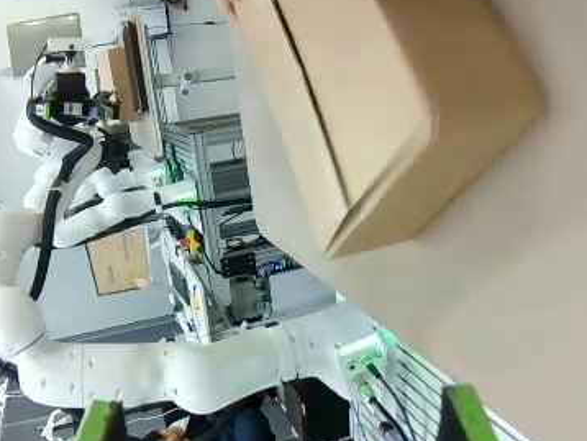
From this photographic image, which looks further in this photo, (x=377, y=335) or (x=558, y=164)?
(x=377, y=335)

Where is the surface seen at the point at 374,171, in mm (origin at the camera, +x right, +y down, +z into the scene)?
(61, -37, 438)

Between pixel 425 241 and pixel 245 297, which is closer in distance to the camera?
pixel 425 241

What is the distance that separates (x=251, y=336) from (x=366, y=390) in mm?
222

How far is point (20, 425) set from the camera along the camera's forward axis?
13.417 ft

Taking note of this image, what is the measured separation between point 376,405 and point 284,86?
63.3 cm

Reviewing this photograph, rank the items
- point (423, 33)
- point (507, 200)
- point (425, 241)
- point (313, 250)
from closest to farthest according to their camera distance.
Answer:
point (423, 33) < point (507, 200) < point (425, 241) < point (313, 250)

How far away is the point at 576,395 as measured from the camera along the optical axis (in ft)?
1.344

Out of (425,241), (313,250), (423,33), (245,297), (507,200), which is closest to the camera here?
(423,33)

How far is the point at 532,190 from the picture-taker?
42.5 cm

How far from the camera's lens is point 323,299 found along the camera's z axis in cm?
268.6

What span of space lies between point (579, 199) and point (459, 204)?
148 millimetres

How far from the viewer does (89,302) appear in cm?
535.5

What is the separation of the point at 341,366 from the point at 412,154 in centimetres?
67.2

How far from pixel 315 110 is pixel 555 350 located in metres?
0.283

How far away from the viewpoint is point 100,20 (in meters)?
5.517

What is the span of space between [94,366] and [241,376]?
25.0 centimetres

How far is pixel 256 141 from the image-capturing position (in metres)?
1.052

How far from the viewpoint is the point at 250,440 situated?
267.5 centimetres

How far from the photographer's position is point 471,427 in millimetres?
116

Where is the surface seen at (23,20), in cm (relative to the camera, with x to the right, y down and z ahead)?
(-267.1, -203.0, 527.0)

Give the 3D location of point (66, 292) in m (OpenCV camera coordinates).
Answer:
(-2.142, 0.678, 5.281)
